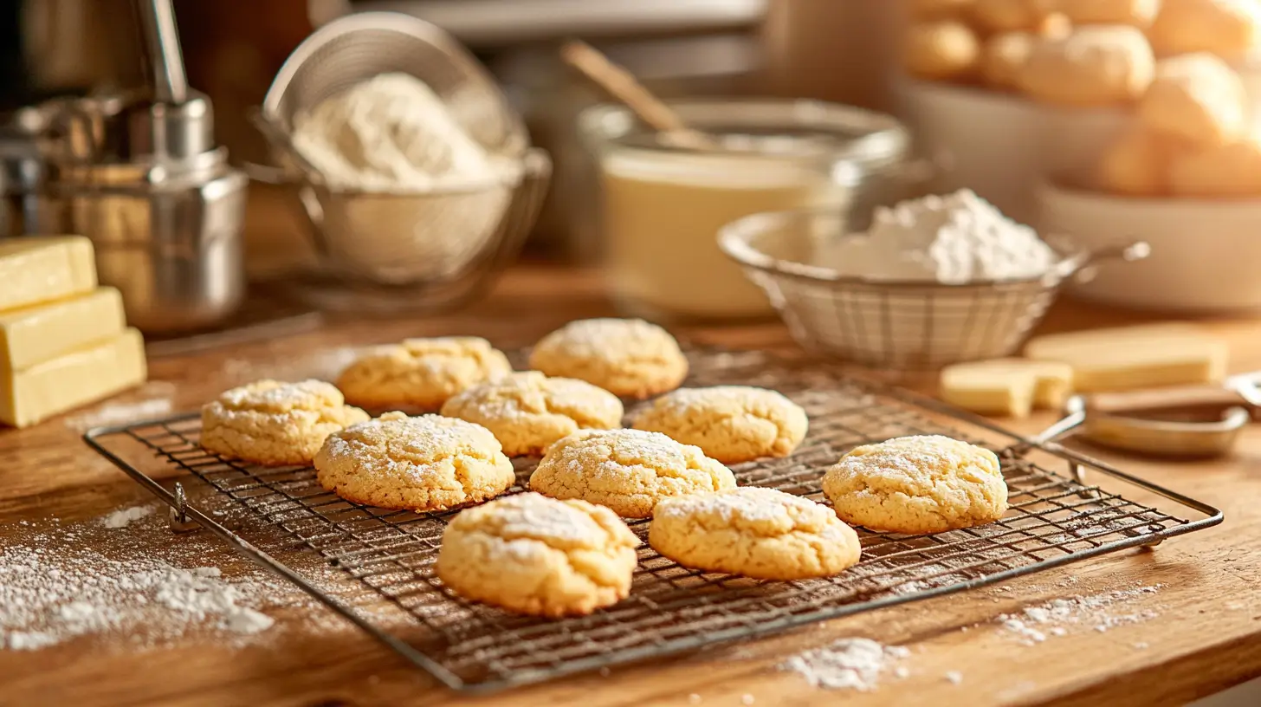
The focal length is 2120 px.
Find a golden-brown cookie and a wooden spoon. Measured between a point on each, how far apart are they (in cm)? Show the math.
Golden-brown cookie: at (625, 470), depth ~ 78.6 cm
Wooden spoon: at (635, 96), depth ~ 109.0 cm
Gap across the image ~ 17.5 cm
Depth gap = 109.0 - 78.6 = 30.4 cm
Distance = sqrt(gap across the image**2 + depth gap**2) = sqrt(17.5**2 + 30.4**2) = 35.1 cm
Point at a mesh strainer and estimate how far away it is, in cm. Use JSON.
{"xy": [417, 217], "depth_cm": 104.9}
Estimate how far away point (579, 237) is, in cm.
119.6
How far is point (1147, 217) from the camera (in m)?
1.053
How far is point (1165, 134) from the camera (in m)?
1.048
